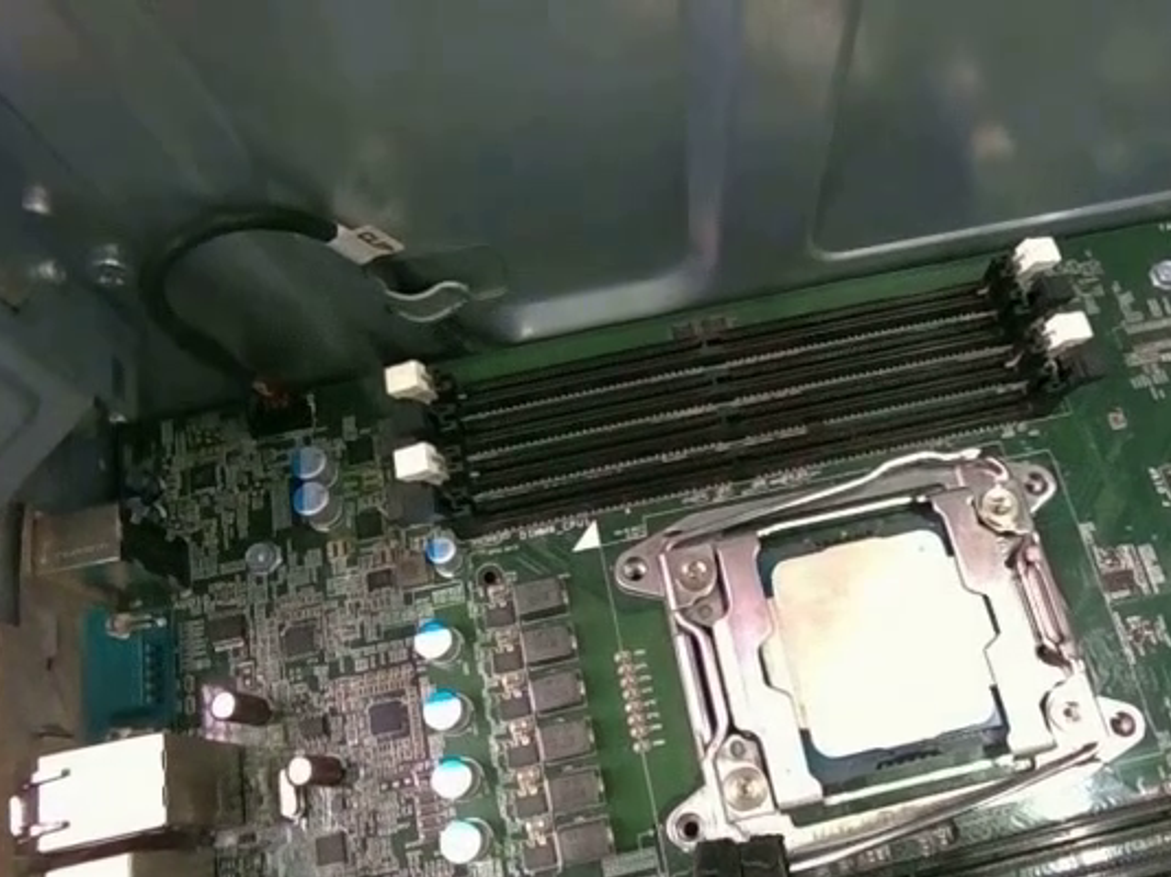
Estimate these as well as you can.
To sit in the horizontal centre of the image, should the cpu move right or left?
Left
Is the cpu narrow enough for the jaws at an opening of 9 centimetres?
Yes
